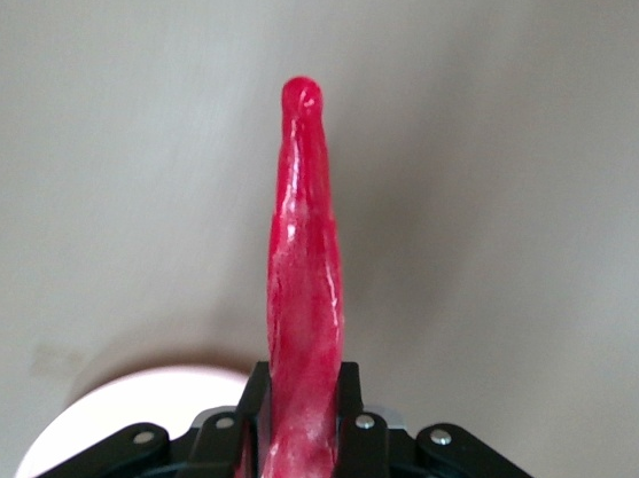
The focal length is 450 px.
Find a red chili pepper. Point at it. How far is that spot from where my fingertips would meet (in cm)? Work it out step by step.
Where the fingertips would meet: at (304, 388), depth ≈ 16.4 cm
Red chili pepper: at (303, 284), depth ≈ 13.5 cm
Forward = object depth - fingertip depth = 13.5 - 16.4 = -2.9 cm
Right of the fingertips ≈ 0.1 cm
Down from the fingertips ≈ -4.3 cm
Straight-line distance = sqrt(forward^2 + right^2 + down^2) = sqrt((-2.9)^2 + 0.1^2 + (-4.3)^2) = 5.2 cm
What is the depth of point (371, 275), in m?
0.291
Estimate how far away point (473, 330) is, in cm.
30.7
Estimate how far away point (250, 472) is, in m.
0.123
